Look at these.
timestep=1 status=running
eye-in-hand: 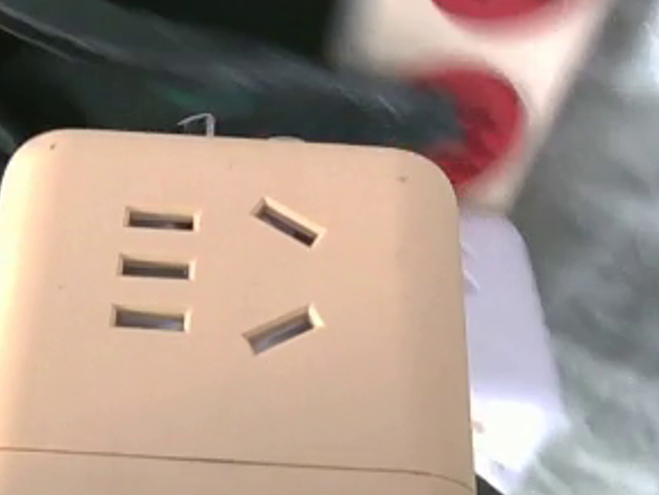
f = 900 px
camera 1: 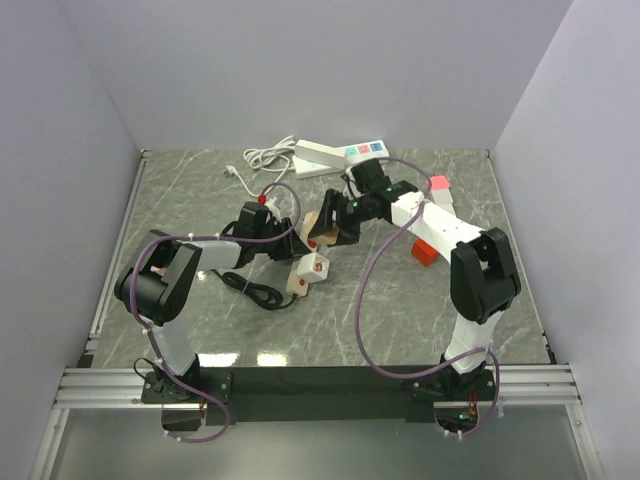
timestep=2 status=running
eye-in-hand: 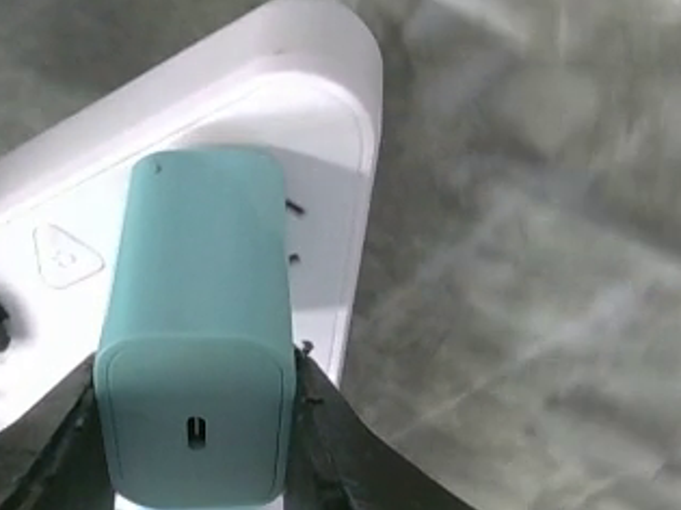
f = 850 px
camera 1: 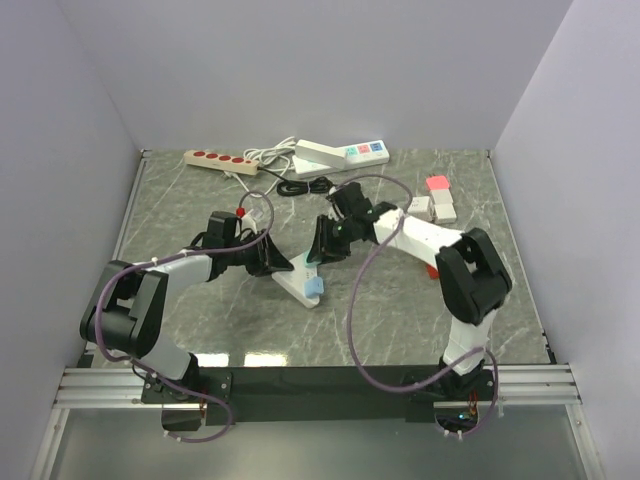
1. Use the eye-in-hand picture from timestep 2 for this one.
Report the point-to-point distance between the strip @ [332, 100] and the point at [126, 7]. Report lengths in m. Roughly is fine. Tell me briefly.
approx 0.10 meters
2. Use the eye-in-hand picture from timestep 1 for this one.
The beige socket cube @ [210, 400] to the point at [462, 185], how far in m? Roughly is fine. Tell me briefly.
~0.14 meters
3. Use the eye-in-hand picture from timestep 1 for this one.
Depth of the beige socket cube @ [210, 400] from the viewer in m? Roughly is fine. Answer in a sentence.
I'd say 0.09 meters.
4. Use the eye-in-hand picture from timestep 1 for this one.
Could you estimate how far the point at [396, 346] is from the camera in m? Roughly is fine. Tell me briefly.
Maybe 0.10 meters.
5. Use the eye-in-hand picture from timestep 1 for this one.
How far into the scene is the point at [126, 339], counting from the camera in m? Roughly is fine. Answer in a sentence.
It's 0.09 meters away.
